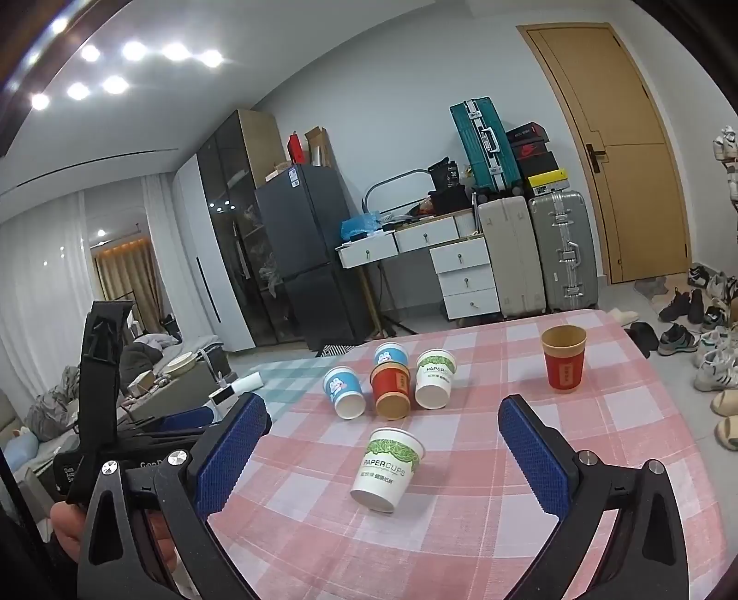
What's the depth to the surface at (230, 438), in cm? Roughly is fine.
8
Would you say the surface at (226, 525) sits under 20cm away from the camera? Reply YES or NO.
NO
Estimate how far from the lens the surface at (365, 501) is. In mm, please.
267
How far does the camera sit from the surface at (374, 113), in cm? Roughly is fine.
193
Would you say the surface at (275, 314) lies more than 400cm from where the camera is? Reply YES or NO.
NO
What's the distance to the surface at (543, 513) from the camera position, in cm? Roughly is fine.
20
